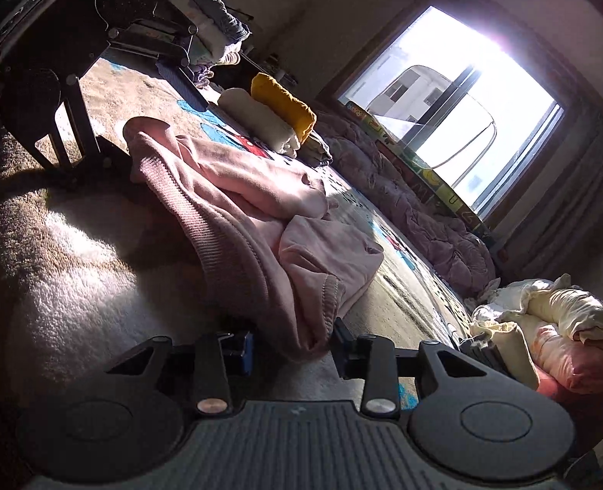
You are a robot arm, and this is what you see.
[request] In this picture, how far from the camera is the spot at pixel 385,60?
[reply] 5.8 feet.
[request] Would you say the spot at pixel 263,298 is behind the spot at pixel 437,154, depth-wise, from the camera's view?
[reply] No.
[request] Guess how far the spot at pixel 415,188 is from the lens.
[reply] 5.7 feet.
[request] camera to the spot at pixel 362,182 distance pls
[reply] 4.9 feet.
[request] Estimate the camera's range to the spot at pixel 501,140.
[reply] 5.1 feet.
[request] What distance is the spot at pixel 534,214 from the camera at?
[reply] 4.6 feet.
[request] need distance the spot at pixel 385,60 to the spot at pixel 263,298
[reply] 7.4 feet.
